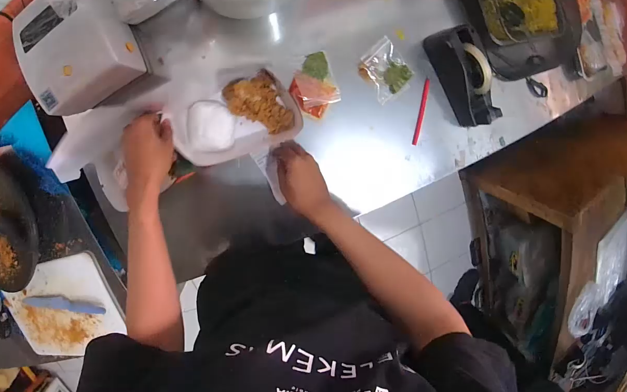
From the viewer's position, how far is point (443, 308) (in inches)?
14.57

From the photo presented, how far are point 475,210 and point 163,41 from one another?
160.9 cm

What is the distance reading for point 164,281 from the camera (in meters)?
0.384

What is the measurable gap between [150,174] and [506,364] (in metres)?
0.534

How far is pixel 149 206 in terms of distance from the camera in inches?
15.08

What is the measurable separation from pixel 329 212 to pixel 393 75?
29.2cm

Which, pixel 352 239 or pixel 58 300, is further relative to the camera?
pixel 58 300

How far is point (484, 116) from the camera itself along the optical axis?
1.821 feet

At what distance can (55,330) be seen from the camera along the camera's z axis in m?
0.617

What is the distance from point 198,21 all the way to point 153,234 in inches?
20.11

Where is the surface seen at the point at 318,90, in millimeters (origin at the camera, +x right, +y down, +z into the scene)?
(12, -192, 563)

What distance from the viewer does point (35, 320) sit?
0.601 meters

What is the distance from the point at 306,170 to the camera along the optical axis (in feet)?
1.697

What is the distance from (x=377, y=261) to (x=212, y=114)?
1.113 ft

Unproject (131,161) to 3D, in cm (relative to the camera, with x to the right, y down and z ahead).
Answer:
(-24.7, -4.6, 38.2)

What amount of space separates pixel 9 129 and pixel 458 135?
104.7 cm

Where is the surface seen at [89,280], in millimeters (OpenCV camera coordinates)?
(-504, 204, 580)

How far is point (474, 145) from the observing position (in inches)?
25.24

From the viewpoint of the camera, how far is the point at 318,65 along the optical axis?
548 mm
